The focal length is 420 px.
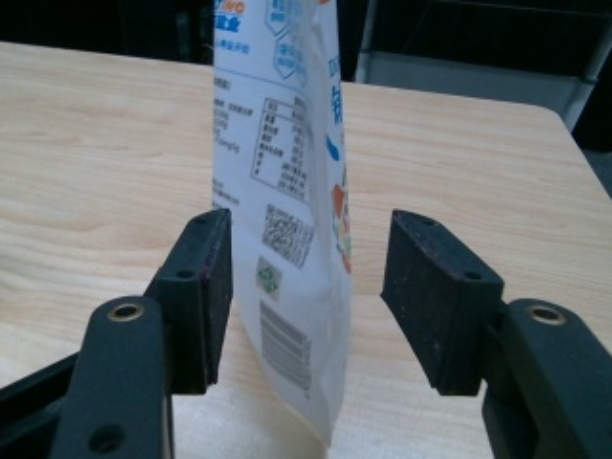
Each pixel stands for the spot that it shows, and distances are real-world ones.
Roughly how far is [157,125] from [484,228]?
287 millimetres

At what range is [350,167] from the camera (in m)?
0.332

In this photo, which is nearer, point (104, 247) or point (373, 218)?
point (104, 247)

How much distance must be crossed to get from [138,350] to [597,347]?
6.7cm

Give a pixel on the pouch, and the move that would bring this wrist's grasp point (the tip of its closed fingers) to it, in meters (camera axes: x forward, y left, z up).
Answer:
[293, 192], offset (0.000, 0.004, 0.017)

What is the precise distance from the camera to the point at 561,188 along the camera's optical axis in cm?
32.4

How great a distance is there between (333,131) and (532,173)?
0.300 m

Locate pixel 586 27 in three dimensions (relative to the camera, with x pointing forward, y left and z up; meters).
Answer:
(1.343, -0.864, 0.625)

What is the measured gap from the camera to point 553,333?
66mm

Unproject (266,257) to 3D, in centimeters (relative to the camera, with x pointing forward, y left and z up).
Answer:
(12.9, 1.2, -0.9)

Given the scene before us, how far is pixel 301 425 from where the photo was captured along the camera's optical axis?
6.43 inches

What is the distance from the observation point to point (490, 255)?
0.839 feet

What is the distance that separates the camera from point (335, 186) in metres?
0.097

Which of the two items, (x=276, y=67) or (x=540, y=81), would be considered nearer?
(x=276, y=67)

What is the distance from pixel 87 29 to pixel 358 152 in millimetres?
1432

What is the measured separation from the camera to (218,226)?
9.3 cm

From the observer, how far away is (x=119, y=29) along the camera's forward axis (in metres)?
1.423

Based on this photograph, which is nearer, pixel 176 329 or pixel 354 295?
pixel 176 329
